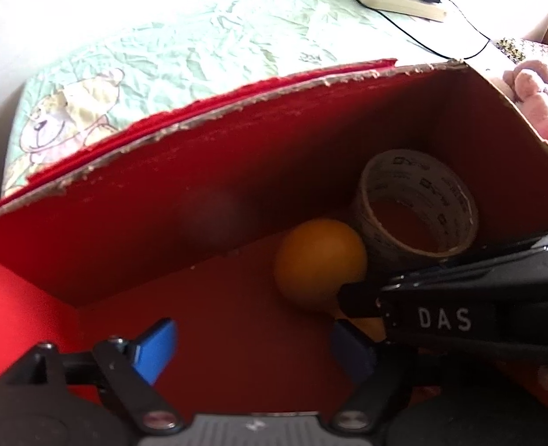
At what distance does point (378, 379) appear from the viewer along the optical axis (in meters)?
0.075

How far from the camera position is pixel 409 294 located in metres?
0.091

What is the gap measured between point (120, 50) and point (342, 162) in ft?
1.270

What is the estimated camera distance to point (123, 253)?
17.7cm

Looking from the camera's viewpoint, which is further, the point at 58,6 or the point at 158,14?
the point at 158,14

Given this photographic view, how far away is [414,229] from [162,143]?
19.9 centimetres

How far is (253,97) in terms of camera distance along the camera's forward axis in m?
0.127

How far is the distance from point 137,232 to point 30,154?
254 millimetres

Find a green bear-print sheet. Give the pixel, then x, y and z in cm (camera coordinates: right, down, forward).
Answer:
(203,54), at (-8.5, -21.4, 36.6)

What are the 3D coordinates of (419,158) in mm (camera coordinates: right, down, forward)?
(101, -45, 208)

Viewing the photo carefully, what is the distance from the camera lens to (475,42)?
0.418 meters

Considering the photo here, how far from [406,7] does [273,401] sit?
0.583m

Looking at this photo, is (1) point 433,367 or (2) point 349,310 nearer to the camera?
(1) point 433,367

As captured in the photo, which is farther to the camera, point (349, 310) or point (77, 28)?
point (77, 28)

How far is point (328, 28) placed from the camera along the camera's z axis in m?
0.400

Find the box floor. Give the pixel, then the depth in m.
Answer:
(219, 319), 0.209 m

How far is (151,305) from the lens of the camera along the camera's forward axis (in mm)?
212

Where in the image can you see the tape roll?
(415, 181)

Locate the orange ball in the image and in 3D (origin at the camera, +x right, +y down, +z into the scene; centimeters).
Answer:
(317, 269), at (2.4, 2.5, 17.8)

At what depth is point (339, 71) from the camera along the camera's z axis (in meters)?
0.136

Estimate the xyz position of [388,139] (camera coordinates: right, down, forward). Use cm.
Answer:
(7.3, -5.4, 19.5)
